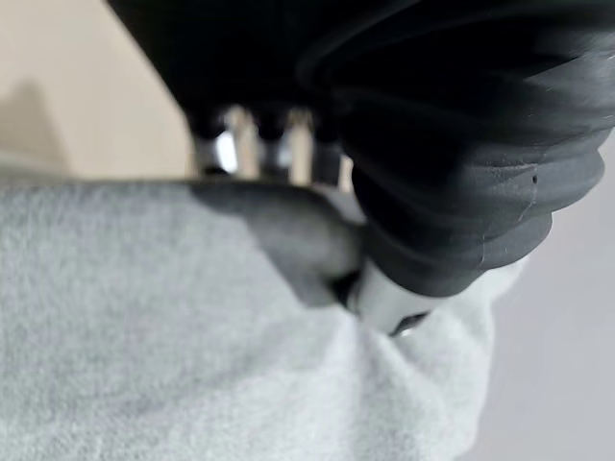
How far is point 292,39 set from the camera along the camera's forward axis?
0.064 m

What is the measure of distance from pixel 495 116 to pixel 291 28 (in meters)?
0.043

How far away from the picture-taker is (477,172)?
0.056 metres

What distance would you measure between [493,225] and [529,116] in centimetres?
2.2

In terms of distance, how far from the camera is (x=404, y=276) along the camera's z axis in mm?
79

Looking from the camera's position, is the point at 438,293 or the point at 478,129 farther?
the point at 438,293

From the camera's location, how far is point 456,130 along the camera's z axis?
54 mm

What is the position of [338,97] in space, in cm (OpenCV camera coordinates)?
(0.6, -3.5, 7.0)

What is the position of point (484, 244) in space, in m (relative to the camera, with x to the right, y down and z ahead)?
(0.038, -0.001, 0.067)

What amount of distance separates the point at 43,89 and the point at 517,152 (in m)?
0.270

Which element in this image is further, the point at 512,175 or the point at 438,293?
the point at 438,293

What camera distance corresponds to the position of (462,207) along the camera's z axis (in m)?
0.059

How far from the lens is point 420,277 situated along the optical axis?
0.249ft

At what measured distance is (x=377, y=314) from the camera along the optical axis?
96 mm

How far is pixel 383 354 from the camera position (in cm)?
11.8

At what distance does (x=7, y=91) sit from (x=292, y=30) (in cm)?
22.3

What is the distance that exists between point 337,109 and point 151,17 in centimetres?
5.0

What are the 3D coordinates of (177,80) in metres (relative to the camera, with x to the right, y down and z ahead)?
(-0.039, -0.048, 0.087)

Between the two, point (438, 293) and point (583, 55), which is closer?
point (583, 55)

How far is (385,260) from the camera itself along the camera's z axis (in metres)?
0.081

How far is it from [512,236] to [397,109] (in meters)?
0.038
